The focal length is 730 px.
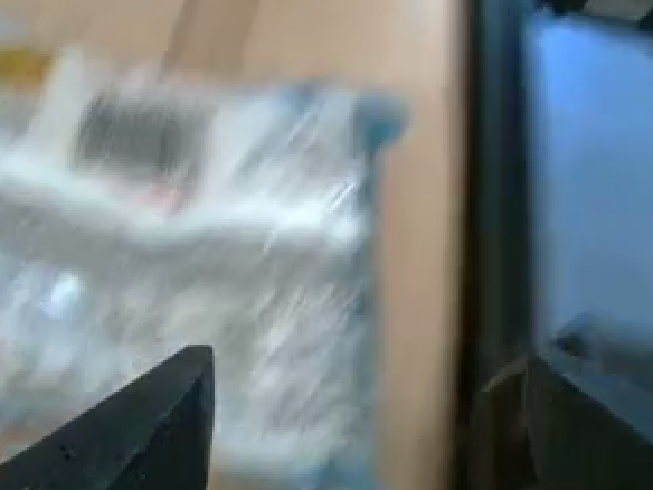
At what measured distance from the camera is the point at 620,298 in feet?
3.99

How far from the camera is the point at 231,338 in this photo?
17.1cm

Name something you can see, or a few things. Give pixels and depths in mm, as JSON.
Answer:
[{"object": "silver-grey Maruchan noodle packet", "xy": [92, 262], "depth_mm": 167}]

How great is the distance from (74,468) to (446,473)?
138mm

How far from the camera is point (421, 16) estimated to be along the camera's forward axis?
26.7 cm

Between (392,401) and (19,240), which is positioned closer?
(19,240)

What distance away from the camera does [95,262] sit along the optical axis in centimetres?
16.7

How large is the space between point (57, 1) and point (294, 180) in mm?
104

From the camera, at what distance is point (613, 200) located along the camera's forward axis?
132.8 centimetres

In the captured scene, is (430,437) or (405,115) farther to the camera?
(405,115)

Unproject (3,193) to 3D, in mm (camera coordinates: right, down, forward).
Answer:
(-75, -12, 164)

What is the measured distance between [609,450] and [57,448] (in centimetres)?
6.0

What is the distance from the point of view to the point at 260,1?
0.25m

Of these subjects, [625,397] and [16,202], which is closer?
[625,397]

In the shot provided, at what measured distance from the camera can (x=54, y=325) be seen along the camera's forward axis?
0.16m

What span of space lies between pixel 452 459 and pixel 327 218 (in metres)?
0.07

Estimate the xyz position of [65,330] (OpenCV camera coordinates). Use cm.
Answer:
(-5.8, 1.9, 15.8)

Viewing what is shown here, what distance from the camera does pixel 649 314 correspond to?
3.986ft
